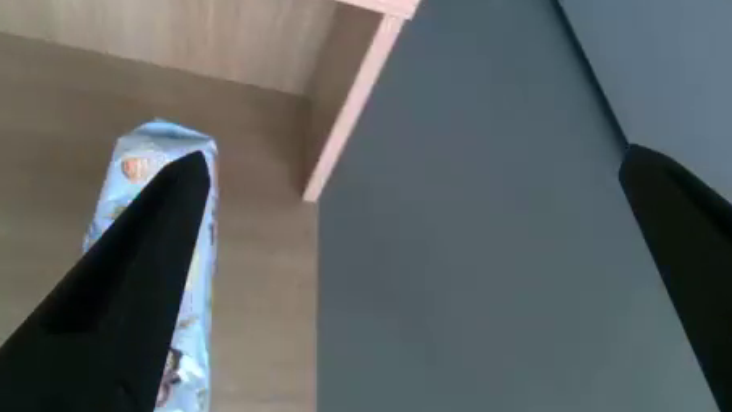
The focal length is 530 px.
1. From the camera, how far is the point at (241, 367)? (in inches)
16.8 inches
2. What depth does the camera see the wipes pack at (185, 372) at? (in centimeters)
31.5 centimeters
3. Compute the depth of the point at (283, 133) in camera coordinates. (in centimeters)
53.5 centimeters
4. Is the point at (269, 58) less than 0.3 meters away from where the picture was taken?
no
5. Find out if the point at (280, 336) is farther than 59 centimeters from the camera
no
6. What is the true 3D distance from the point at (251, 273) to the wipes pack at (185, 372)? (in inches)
6.3 inches
